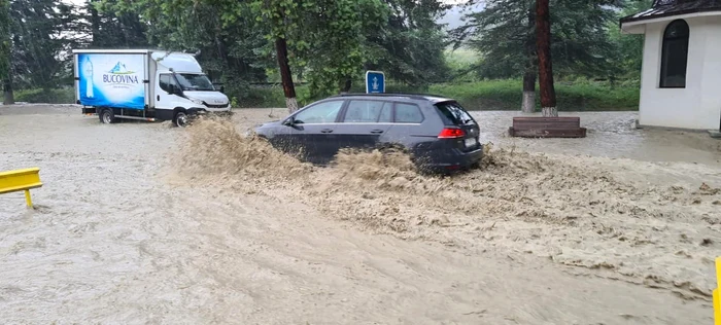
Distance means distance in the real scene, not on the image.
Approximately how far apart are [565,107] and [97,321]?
30138 millimetres

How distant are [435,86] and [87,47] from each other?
79.4ft

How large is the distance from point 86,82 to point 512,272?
863 inches

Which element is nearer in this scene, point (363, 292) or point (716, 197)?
point (363, 292)

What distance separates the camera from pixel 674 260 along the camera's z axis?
16.6 ft

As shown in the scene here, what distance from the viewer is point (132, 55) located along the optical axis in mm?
21016

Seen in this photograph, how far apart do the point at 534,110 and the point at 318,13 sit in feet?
48.8

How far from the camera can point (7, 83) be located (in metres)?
34.7

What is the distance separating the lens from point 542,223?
6.27m

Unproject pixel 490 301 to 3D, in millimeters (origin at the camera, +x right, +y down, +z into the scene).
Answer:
(1023, 1096, 4211)

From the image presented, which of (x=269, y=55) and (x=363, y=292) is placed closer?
(x=363, y=292)

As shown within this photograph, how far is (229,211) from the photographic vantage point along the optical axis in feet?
23.6

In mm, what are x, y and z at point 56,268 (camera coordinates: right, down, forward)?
(-2898, 1015, 5105)

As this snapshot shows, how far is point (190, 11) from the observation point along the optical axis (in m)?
15.5

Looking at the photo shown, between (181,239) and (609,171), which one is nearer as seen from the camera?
(181,239)

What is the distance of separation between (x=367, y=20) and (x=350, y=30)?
597 millimetres

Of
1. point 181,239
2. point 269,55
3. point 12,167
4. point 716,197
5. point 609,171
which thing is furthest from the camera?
point 269,55

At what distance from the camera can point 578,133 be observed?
566 inches

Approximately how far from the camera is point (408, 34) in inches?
1088

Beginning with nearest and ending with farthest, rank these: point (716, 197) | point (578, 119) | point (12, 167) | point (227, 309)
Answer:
point (227, 309)
point (716, 197)
point (12, 167)
point (578, 119)

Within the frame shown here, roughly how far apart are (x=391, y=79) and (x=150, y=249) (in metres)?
26.0

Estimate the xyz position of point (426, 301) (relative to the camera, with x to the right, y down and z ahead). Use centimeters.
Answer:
(52, 109, 421)

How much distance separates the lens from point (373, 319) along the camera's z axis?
3.92m
